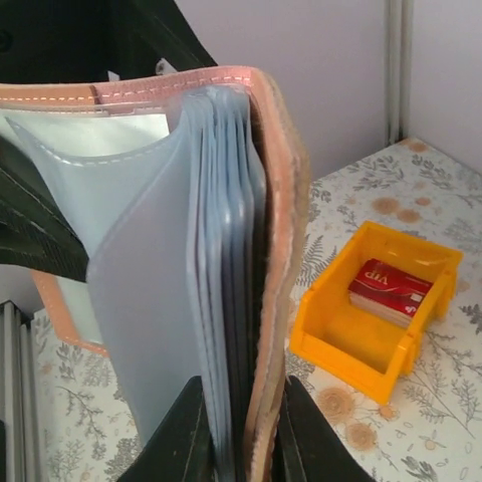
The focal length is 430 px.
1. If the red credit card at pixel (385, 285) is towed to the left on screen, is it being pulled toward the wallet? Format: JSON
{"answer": "yes"}
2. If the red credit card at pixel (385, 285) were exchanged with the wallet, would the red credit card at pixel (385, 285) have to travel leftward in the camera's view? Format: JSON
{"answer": "yes"}
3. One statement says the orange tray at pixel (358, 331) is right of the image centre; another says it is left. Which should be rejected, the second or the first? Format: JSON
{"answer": "the second"}
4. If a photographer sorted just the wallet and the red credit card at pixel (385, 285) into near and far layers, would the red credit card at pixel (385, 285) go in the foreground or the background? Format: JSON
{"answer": "the background"}
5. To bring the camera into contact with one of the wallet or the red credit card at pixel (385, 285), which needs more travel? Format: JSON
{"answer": "the red credit card"}
